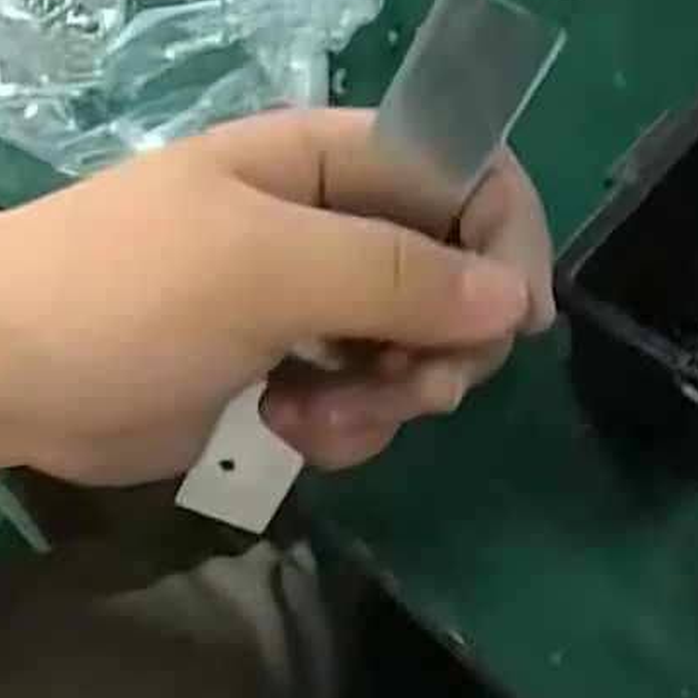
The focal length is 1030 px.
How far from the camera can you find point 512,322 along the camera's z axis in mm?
202

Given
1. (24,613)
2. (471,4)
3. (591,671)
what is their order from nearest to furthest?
1. (471,4)
2. (591,671)
3. (24,613)

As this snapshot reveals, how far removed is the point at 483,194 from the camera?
8.39 inches

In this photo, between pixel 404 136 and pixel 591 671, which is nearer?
pixel 404 136

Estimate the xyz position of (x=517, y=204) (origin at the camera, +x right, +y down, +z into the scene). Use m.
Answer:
(0.034, -0.029, 0.209)

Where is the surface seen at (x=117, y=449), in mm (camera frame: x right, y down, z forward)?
(-51, 22, 222)

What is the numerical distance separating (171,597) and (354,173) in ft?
1.10

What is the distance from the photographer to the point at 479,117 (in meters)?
0.21

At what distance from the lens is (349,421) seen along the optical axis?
0.23 metres

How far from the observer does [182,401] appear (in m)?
0.20

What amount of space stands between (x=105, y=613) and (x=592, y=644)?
28.9 cm

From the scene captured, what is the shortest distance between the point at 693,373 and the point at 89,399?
0.13 meters

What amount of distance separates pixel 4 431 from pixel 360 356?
0.08m

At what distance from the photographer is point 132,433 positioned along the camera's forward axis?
0.21 metres

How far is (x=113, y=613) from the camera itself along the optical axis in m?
0.49

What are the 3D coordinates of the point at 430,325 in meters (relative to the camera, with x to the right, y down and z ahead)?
(0.015, -0.004, 0.194)

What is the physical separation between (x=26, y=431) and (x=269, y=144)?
0.257ft

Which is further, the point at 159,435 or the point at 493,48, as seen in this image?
the point at 159,435

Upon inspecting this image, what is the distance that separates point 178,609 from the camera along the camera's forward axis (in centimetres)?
49.4

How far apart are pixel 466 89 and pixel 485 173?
1.8cm

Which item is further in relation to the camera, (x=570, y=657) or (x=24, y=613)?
(x=24, y=613)

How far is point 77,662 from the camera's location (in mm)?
473

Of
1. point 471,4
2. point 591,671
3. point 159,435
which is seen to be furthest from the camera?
point 591,671
